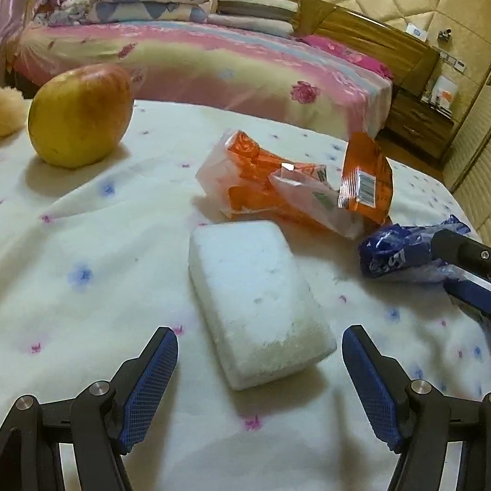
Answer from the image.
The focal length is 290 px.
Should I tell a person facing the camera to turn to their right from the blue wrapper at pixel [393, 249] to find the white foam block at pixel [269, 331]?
yes

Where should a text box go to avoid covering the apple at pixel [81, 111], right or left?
right

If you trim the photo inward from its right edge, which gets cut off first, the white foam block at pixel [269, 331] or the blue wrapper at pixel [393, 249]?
the blue wrapper

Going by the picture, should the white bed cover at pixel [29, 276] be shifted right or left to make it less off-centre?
right

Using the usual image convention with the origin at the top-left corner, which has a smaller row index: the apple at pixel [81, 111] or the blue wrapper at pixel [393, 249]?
the apple

